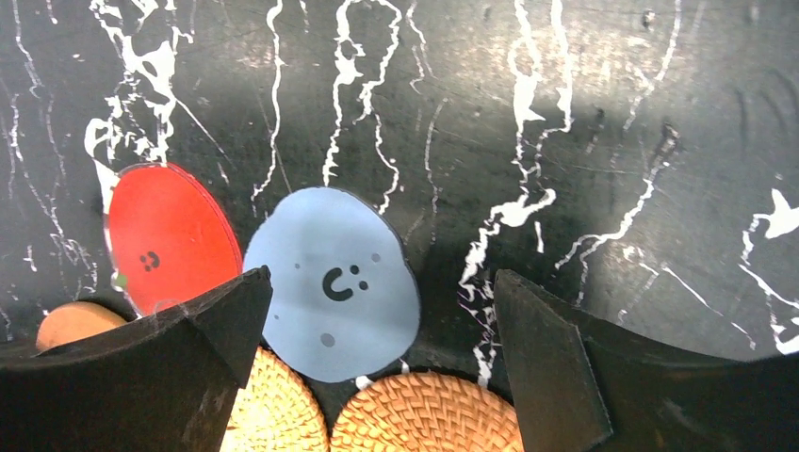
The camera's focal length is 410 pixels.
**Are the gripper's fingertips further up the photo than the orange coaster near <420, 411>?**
Yes

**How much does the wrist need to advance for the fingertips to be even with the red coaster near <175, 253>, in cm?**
3.7 cm

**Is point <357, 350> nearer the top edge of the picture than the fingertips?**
No

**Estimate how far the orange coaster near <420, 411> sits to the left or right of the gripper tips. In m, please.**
0.016 m to the right

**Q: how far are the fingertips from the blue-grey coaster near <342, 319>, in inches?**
1.5 in

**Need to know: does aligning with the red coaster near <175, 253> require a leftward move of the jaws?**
Yes

